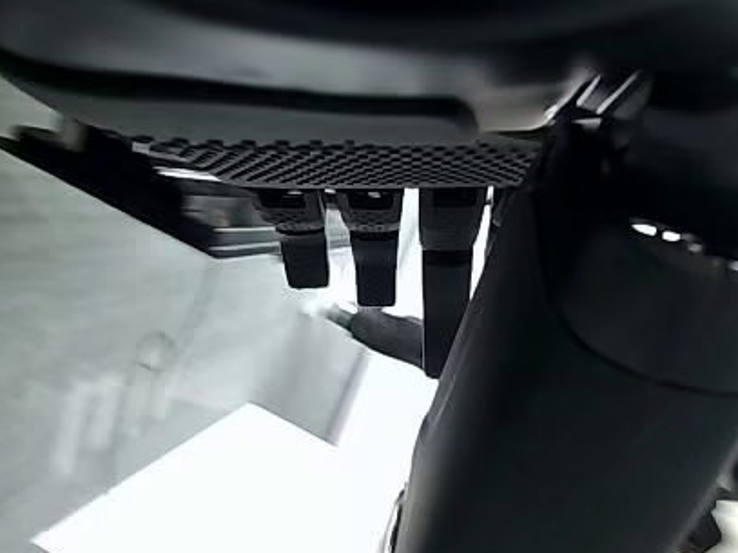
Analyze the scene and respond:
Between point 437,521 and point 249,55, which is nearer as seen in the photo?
point 249,55

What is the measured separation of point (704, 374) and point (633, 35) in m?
0.036

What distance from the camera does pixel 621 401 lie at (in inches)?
2.46

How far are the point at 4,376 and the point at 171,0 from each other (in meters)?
1.081

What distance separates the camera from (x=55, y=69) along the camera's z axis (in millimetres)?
64

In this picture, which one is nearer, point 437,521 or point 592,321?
point 592,321

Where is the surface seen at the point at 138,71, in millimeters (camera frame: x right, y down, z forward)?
(-25, -23, 64)

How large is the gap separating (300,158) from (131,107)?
1.26 inches

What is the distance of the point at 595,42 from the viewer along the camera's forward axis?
0.157 ft

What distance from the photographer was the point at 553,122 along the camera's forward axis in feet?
0.205

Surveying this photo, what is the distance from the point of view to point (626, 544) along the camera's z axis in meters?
0.073

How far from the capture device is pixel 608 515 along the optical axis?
0.072 meters

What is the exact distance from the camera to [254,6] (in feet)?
0.180

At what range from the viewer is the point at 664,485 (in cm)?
6.6

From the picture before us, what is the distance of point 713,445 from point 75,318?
1.094 m

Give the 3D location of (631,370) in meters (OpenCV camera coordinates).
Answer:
(0.030, 0.011, 0.060)

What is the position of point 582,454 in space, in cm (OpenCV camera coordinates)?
(2.8, 2.3, 6.8)

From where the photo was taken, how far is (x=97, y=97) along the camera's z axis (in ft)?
0.220
